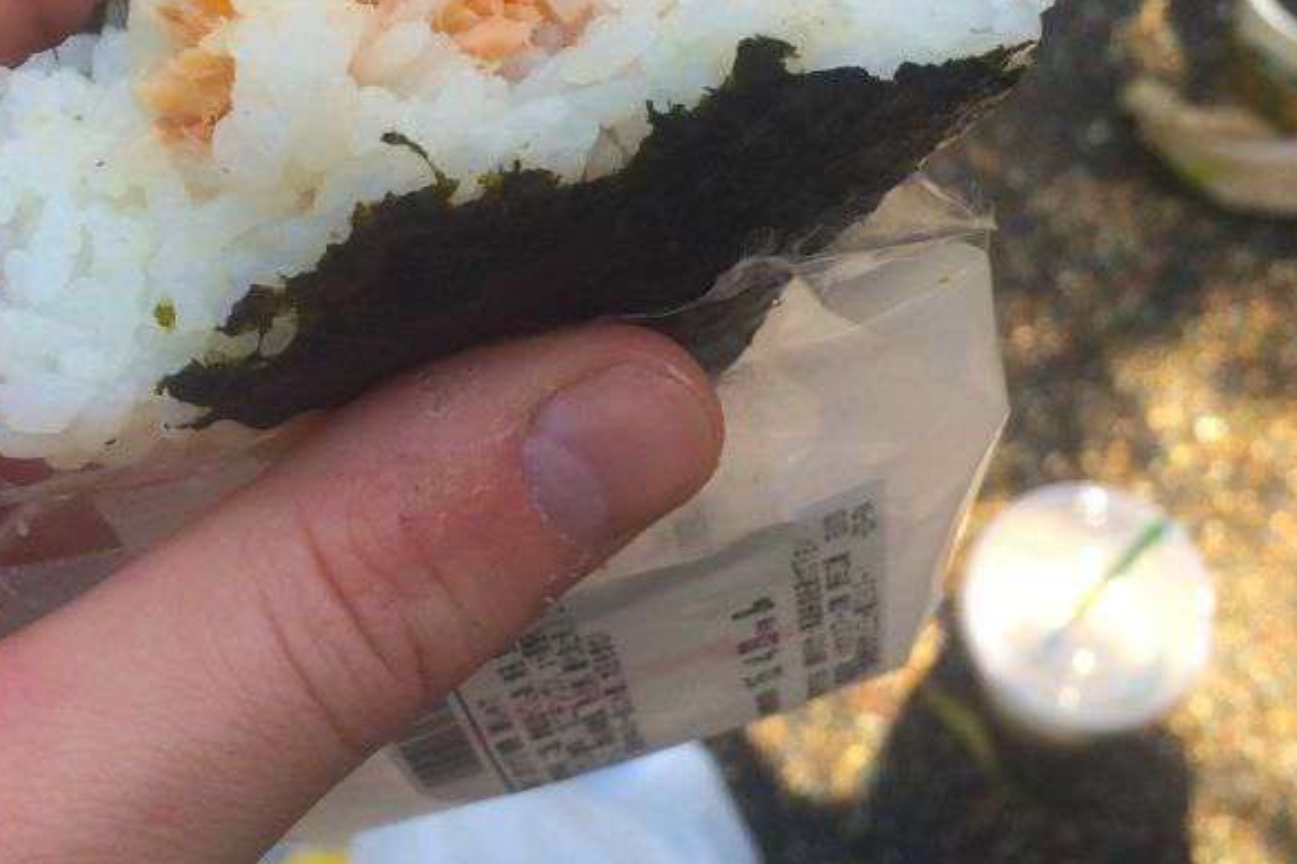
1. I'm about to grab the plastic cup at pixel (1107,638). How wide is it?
9.1 centimetres.
